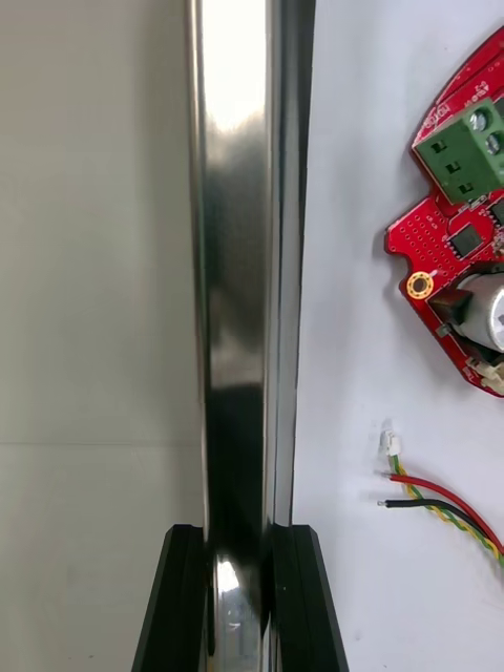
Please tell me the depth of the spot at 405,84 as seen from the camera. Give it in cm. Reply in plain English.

It's roughly 10.0 cm from the lens.

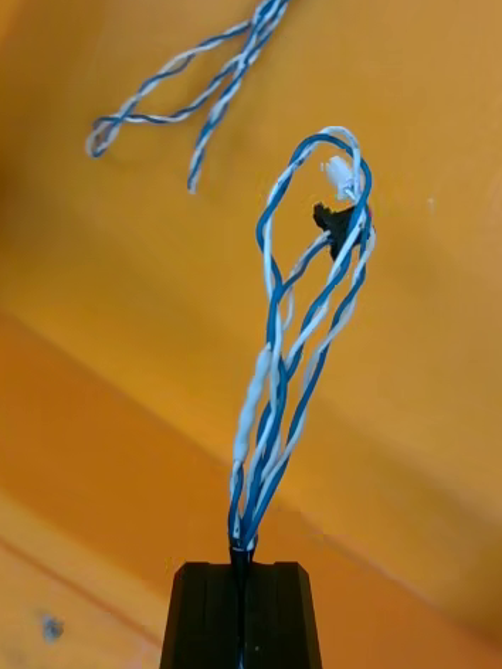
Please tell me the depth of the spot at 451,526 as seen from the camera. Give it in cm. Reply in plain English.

It's roughly 22.4 cm from the lens.

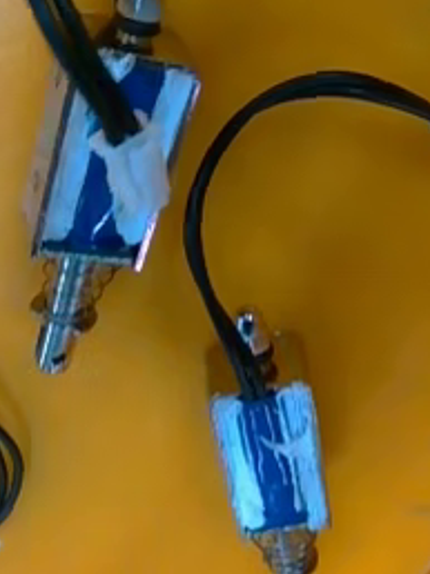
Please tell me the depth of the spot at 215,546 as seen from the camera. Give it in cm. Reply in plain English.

It's roughly 16.3 cm from the lens.

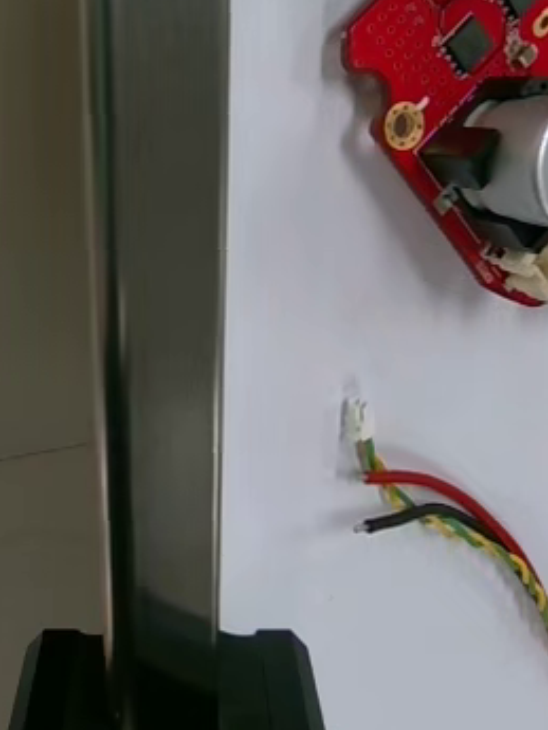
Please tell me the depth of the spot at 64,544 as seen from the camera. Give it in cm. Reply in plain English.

It's roughly 14.1 cm from the lens.

